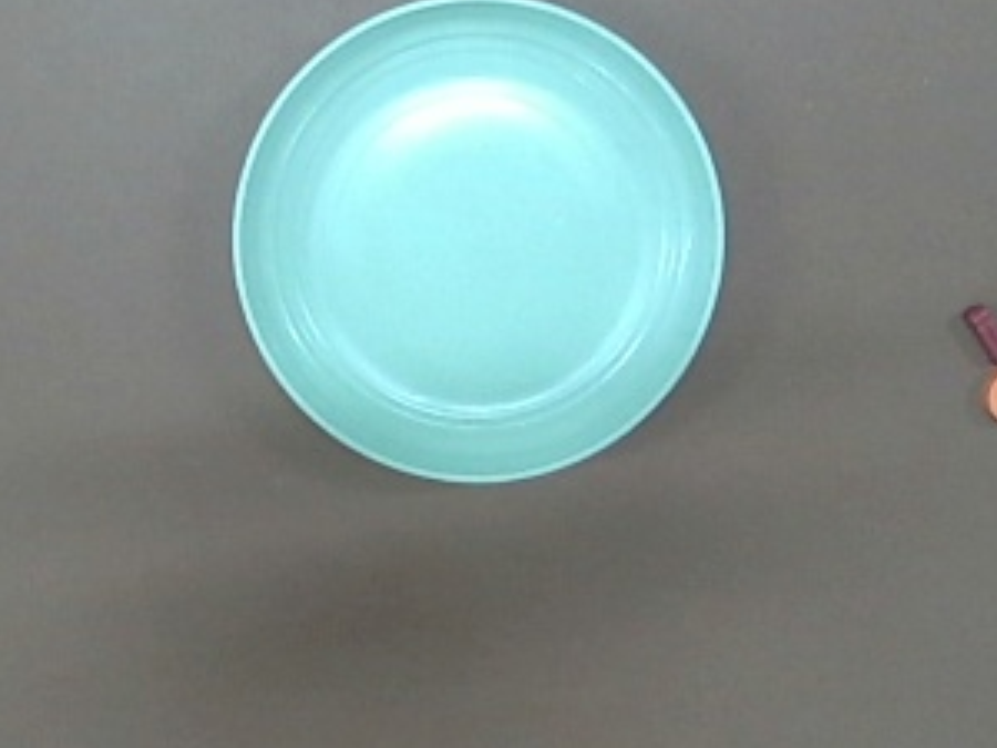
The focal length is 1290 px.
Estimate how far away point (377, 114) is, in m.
0.53
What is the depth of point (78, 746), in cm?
57.4
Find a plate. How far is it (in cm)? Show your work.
Position in the image: (480, 194)
Opposite edges: (234, 237), (722, 237)
Size in the image = 722 - 234 = 488 px
Physical size ~ 19.6 cm
Distance = focal length * physical size / size in the image = 1290 * 19.6 / 488 = 51.8 cm
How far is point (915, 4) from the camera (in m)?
0.53
